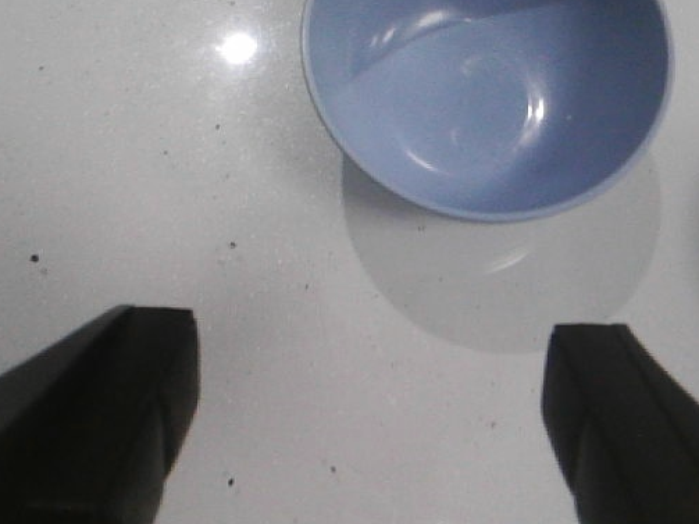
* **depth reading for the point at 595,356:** 0.098 meters.
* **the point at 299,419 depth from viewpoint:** 0.268 meters.
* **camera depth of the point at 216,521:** 0.262 meters.
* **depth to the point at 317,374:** 0.271 meters.
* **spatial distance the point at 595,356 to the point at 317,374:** 0.182 meters.
